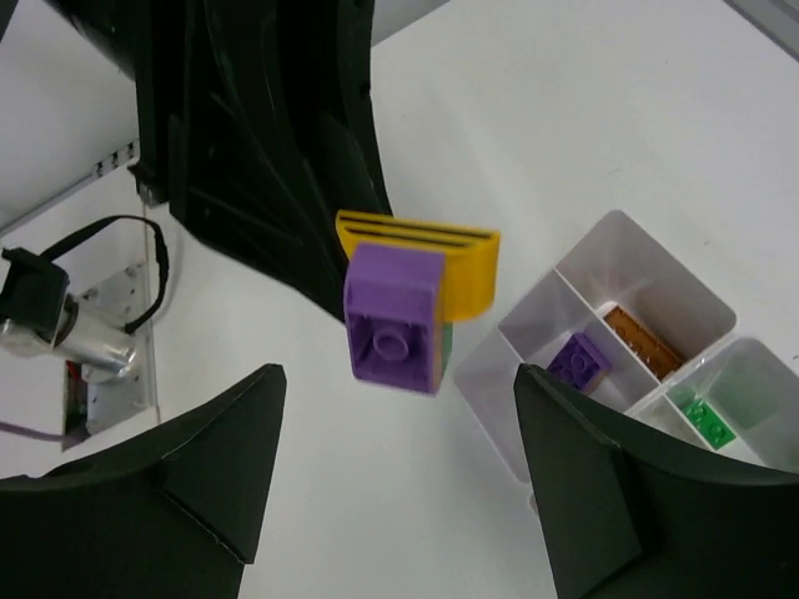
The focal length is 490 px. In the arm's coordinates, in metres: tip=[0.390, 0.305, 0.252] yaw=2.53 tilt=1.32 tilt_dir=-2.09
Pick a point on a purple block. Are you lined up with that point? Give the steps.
Purple block: pixel (392, 286)
Spot straight below the gripper: (504, 464)
Gap right in the image ≈ -0.001 m
Gap up in the image ≈ 0.030 m
Image right, in the arm's axes = (cos(yaw), sin(yaw)) = (cos(2.53), sin(2.53)) = (-0.819, 0.574)
Image up, in the arm's axes = (-sin(yaw), cos(yaw)) = (-0.574, -0.819)
Move = gap right × image right + gap up × image up = -0.001 × (-0.819, 0.574) + 0.030 × (-0.574, -0.819) = (-0.016, -0.025) m
New position = tip + move = (0.390, 0.305) + (-0.016, -0.025) = (0.374, 0.280) m
Length of the move = √((-0.016)² + (-0.025)²) = 0.030 m
Lined up (within 0.02 m)? 0.030 ≥ 0.02, so no
